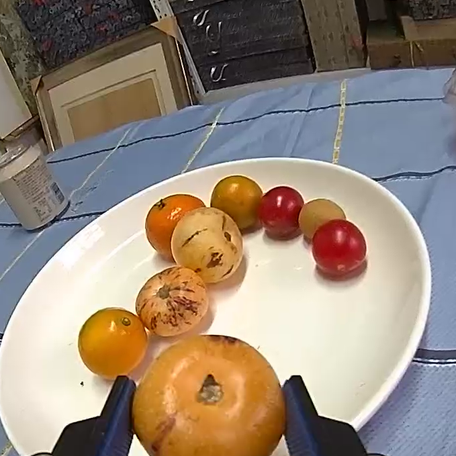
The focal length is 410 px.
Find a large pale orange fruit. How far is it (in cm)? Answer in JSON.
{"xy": [209, 409], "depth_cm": 10.0}
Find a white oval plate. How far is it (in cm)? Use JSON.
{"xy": [369, 313], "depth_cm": 19.8}
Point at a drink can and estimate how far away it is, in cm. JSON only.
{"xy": [29, 185], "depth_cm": 41.4}
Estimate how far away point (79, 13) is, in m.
1.24
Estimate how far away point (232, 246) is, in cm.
23.8
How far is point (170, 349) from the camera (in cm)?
11.6
